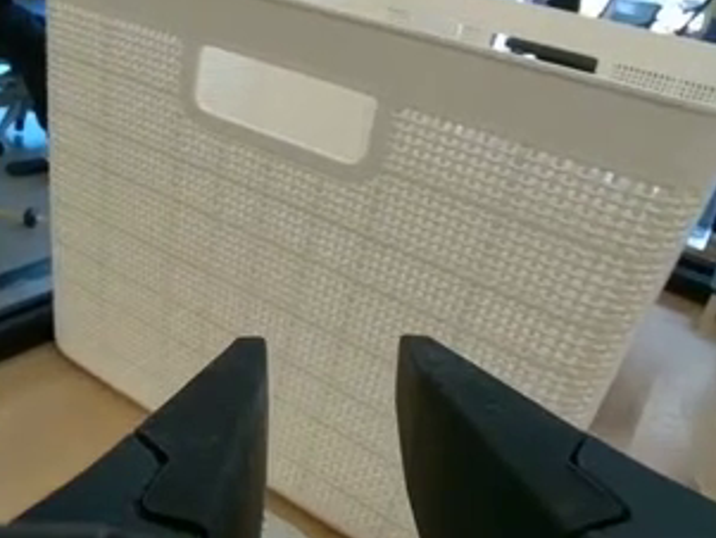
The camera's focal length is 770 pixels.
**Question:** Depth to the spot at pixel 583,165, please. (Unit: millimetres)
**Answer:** 215 mm

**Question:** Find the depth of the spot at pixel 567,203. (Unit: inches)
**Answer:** 8.8 in

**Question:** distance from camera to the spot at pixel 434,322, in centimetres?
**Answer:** 26.2 cm

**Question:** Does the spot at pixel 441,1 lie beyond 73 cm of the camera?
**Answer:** no

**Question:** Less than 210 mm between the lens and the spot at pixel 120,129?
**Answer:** no

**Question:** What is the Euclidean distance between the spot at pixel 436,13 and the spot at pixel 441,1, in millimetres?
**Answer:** 9 mm

